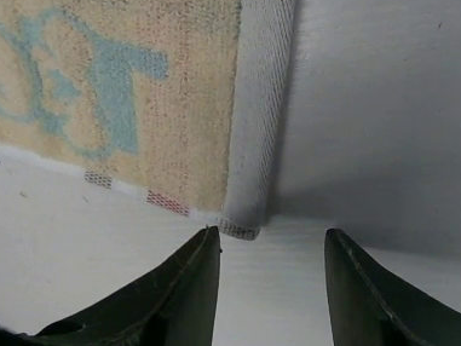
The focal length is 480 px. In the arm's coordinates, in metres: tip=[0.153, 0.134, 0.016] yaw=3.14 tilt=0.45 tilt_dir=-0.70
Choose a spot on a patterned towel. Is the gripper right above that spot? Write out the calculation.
Patterned towel: pixel (61, 21)
Spot straight below the gripper: (282, 221)
Gap right in the image ≈ -0.068 m
Gap up in the image ≈ 0.060 m
Image right, in the arm's axes = (cos(yaw), sin(yaw)) = (cos(3.14), sin(3.14)) = (-1.000, 0.002)
Image up, in the arm's axes = (-sin(yaw), cos(yaw)) = (-0.002, -1.000)
Move = gap right × image right + gap up × image up = -0.068 × (-1.000, 0.002) + 0.060 × (-0.002, -1.000) = (0.068, -0.060) m
Goal = tip + move = (0.153, 0.134) + (0.068, -0.060) = (0.221, 0.074) m
Distance to move = √(0.068² + (-0.060)²) = 0.091 m
Lined up (within 0.02 m)? 0.091 ≥ 0.02, so no
